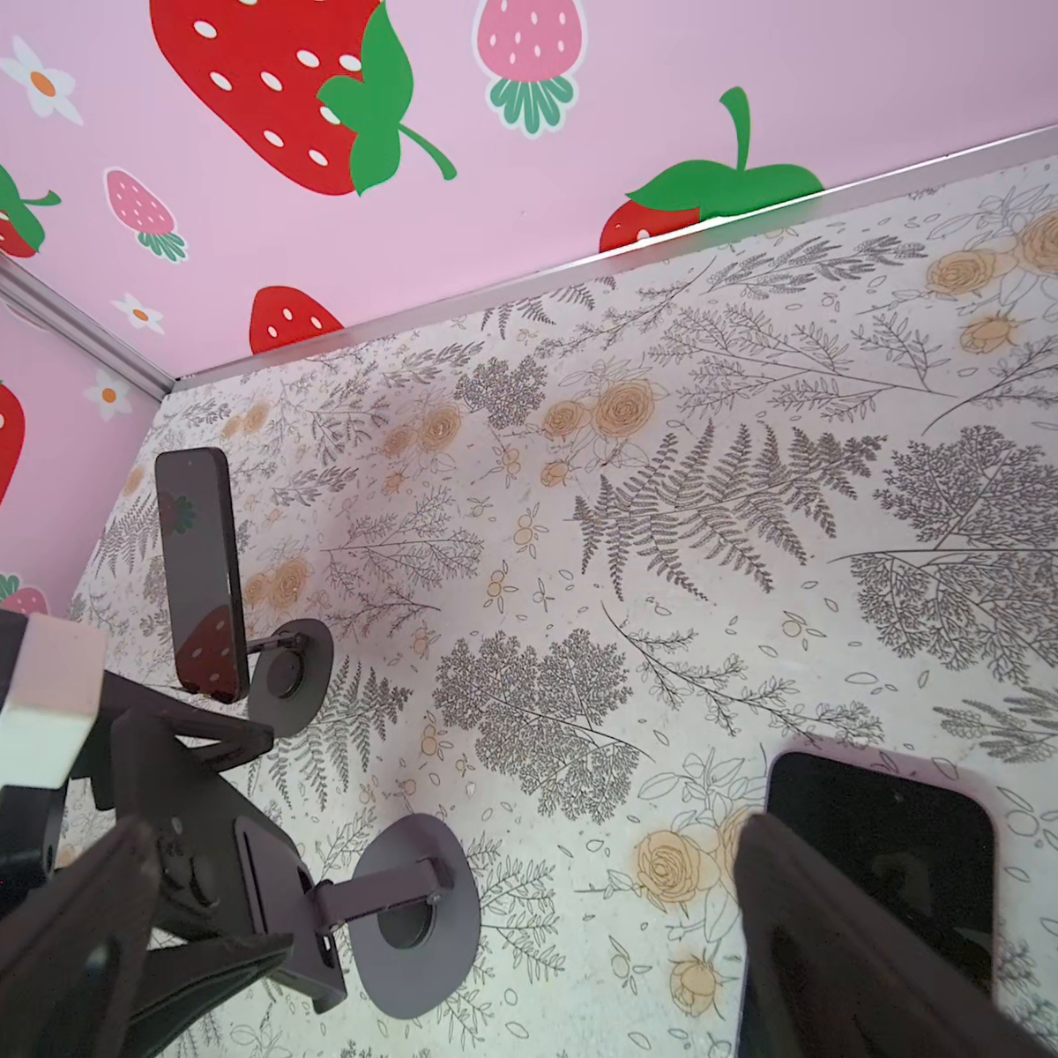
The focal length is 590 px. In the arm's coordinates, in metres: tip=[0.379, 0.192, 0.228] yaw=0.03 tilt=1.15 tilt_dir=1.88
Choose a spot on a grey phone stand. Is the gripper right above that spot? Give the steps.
Grey phone stand: pixel (414, 915)
Spot straight below the gripper: (720, 922)
Gap right in the image ≈ -0.152 m
Gap up in the image ≈ 0.005 m
Image right, in the arm's axes = (cos(yaw), sin(yaw)) = (cos(0.03), sin(0.03)) = (1.000, 0.030)
Image up, in the arm's axes = (-sin(yaw), cos(yaw)) = (-0.030, 1.000)
Move = gap right × image right + gap up × image up = -0.152 × (1.000, 0.030) + 0.005 × (-0.030, 1.000) = (-0.152, 0.000) m
Target = tip + move = (0.379, 0.192) + (-0.152, 0.000) = (0.227, 0.192) m
Distance to move = √((-0.152)² + 0.000²) = 0.152 m
Lined up (within 0.02 m)? 0.152 ≥ 0.02, so no
